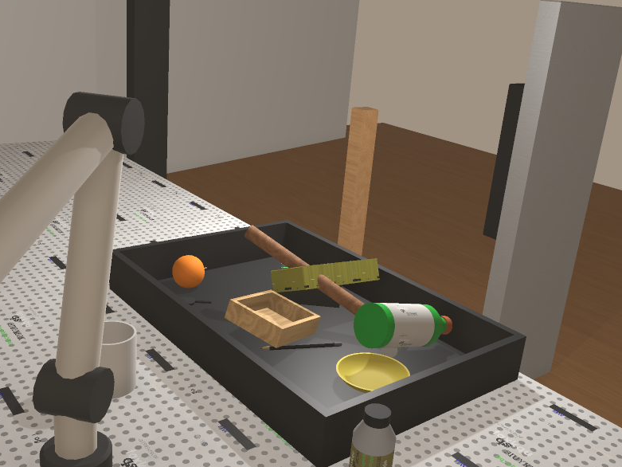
[request] For the spot at <411, 293> and the bowl seen at <369, 370>, how much farther from the camera is the first? In centimeters, please.
[reply] 16 cm
[request] How far does the camera sit from the pencil seen at <304, 346>? In centimeters, please.
[reply] 112 cm
[request] Is it the spot at <137, 249> or the bottle seen at <399, 325> that's closer to the camera?
[reply] the bottle seen at <399, 325>
[request] I need to know which is nearer the camera, the box seen at <330, 271> or the spot at <33, 420>.
[reply] the spot at <33, 420>
[request] Along the viewing direction, how far away is the spot at <213, 283>? In centimeters, please.
[reply] 133 cm
